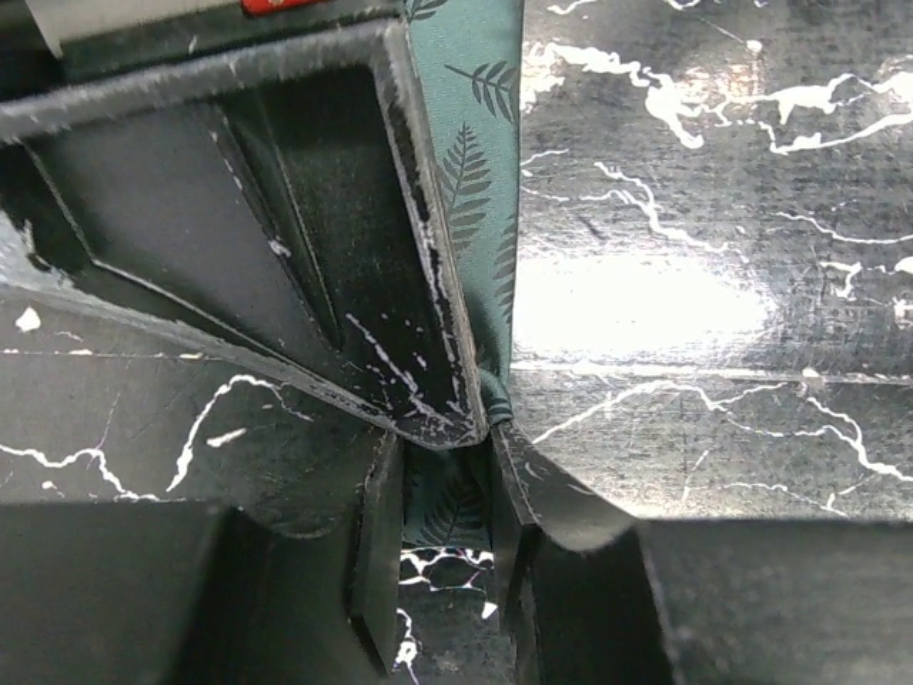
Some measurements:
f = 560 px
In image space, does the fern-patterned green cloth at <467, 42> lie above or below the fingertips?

Above.

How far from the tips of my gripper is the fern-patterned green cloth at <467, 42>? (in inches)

4.1 inches.

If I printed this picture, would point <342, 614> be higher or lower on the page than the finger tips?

Lower.

